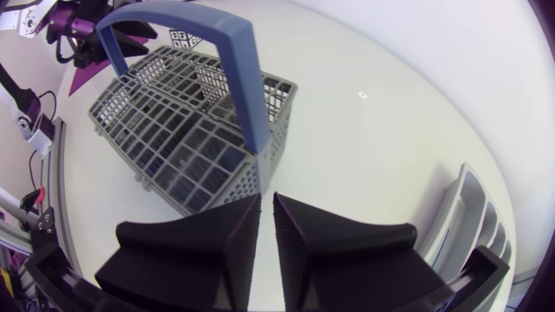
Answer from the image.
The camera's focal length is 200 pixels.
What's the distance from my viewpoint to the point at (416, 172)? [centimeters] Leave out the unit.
25.9

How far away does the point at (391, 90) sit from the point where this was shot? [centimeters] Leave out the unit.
36.1

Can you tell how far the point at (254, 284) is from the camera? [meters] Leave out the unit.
0.186

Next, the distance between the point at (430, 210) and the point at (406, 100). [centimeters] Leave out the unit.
23.8

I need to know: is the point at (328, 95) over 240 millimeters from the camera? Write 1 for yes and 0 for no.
1

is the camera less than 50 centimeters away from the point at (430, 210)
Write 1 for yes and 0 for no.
1

